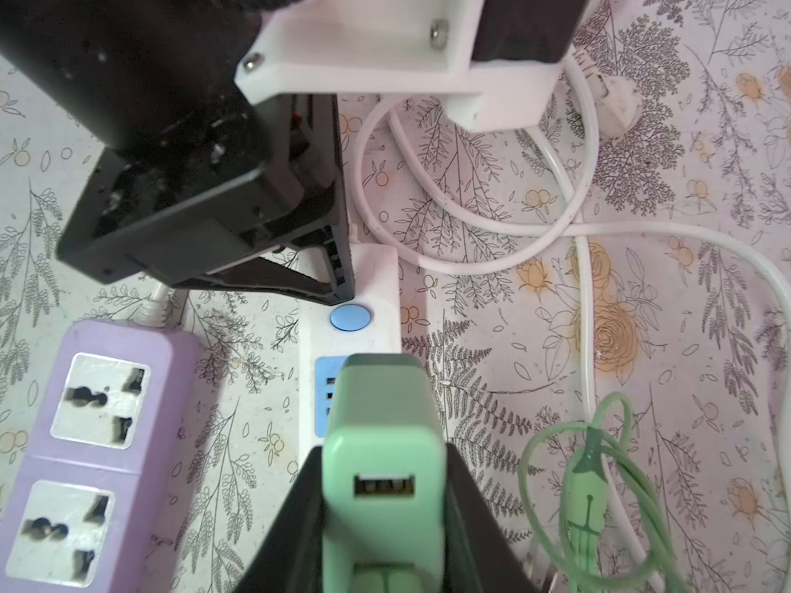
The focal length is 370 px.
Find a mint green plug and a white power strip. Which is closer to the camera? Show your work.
Mint green plug: at (384, 443), depth: about 7.4 cm
White power strip: at (325, 342), depth: about 19.7 cm
Comparison: 7.4 < 19.7
Closer to the camera: mint green plug
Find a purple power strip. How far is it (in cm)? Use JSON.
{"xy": [122, 474], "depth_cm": 16.1}
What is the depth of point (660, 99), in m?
0.26
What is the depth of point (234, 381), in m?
0.20
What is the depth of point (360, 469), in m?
0.07
